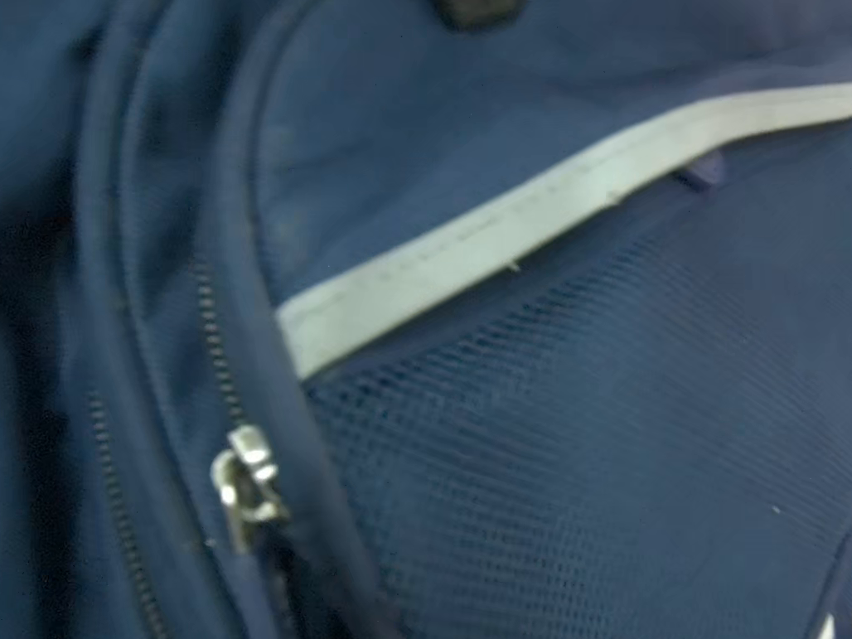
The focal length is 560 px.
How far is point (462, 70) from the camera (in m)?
0.086
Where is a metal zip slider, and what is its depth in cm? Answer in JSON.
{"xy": [244, 471], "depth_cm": 6.9}
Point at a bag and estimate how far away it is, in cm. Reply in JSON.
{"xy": [343, 399], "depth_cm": 6.9}
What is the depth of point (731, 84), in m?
0.119
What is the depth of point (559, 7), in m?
0.099
